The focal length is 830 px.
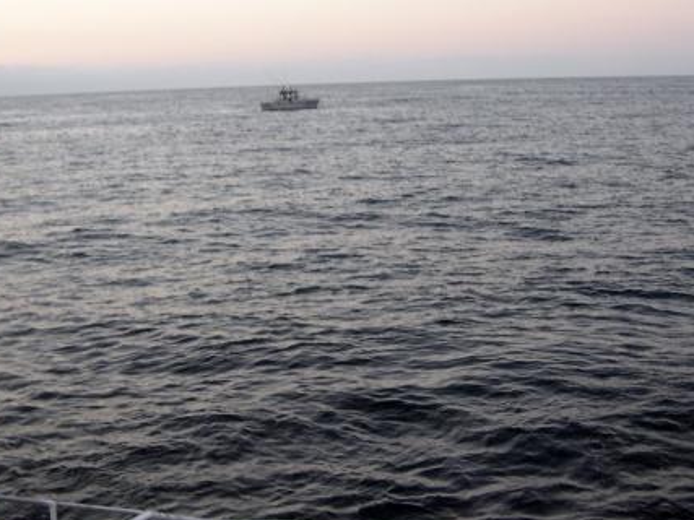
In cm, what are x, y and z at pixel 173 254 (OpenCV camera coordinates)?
(-619, -20, 2977)

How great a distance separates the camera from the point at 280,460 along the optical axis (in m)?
13.2

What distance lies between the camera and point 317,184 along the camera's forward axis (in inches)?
1883

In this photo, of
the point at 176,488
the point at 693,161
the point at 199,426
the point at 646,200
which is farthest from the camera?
the point at 693,161

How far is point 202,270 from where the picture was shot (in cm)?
2704

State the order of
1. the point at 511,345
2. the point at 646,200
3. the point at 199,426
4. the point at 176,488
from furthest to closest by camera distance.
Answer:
1. the point at 646,200
2. the point at 511,345
3. the point at 199,426
4. the point at 176,488

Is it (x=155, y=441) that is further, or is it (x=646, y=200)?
(x=646, y=200)

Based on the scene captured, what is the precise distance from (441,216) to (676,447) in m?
23.0

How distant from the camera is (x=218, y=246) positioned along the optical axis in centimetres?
3126

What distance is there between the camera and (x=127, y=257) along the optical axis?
1156 inches

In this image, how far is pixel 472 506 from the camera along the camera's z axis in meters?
11.5

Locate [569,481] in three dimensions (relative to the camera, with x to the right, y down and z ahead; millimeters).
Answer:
(3298, 3286, 12128)

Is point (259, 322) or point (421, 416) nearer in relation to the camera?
point (421, 416)

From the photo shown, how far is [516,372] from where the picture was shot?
54.3 ft

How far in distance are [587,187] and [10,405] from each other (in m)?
32.5

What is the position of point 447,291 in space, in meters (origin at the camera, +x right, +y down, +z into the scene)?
(2.80, 0.88, 23.00)

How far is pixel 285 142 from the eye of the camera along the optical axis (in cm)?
7990

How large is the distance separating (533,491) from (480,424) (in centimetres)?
241

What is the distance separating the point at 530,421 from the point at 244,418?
199 inches

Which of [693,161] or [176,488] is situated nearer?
[176,488]

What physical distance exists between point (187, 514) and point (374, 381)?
18.8ft

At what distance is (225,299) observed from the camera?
76.5 ft

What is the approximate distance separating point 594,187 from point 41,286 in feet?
90.5
